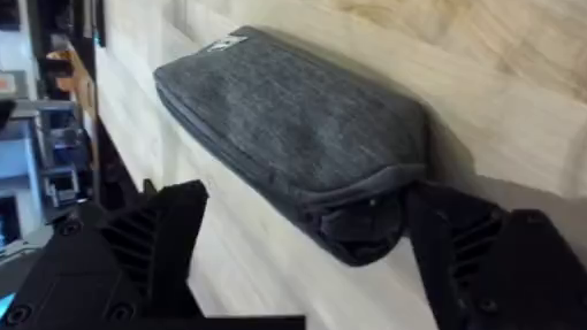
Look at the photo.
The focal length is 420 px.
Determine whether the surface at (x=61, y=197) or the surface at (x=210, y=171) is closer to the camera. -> the surface at (x=210, y=171)
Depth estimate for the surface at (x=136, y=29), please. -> 26.9 inches
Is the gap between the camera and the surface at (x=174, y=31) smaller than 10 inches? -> no
